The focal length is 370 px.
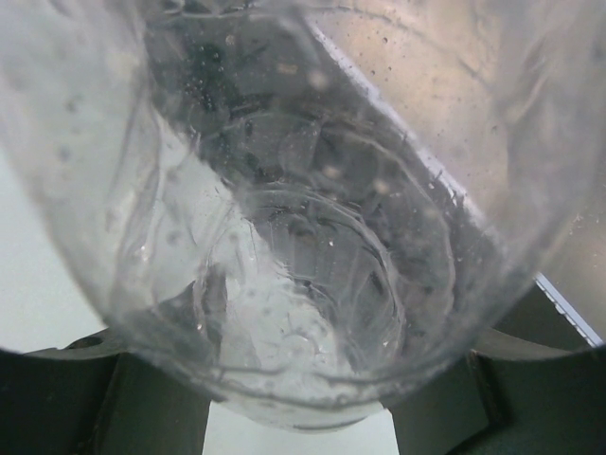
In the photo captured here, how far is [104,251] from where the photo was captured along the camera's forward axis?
1.009ft

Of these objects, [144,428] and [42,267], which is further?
[42,267]

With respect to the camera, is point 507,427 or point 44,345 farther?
point 44,345

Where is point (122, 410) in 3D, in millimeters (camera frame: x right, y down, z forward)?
(-32, 33, 63)

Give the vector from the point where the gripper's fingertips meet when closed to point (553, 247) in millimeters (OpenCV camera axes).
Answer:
(213, 3, 162)

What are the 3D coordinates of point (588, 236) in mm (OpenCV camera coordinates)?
(238, 11, 307)

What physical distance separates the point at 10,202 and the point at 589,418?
1.186 ft

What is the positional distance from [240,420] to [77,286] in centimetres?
15.6

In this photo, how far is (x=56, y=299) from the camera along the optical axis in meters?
0.266

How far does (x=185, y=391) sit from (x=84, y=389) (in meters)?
0.048

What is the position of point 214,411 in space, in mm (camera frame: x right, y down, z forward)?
(-65, 131, 253)

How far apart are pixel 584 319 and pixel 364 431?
0.639 ft

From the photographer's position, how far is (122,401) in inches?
2.49

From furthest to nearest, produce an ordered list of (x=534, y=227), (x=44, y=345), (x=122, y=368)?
(x=534, y=227) > (x=44, y=345) > (x=122, y=368)

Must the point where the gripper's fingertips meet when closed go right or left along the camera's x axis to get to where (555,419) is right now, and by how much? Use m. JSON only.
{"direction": "right", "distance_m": 0.035}

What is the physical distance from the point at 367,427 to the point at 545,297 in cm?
17.2

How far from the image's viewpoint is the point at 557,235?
323 millimetres

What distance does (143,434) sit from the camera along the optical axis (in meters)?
0.072

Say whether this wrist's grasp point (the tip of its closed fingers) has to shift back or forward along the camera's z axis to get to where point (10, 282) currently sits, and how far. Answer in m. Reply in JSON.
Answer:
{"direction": "forward", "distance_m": 0.118}

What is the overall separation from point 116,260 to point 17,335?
0.083m

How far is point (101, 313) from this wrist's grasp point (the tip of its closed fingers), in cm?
20.4

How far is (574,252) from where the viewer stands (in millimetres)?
302

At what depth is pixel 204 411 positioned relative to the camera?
0.375ft

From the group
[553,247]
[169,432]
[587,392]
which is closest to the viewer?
[587,392]

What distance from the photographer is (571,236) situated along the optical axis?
30.6cm

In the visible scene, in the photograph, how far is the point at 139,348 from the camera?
0.071 m

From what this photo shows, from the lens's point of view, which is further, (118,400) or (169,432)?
(169,432)
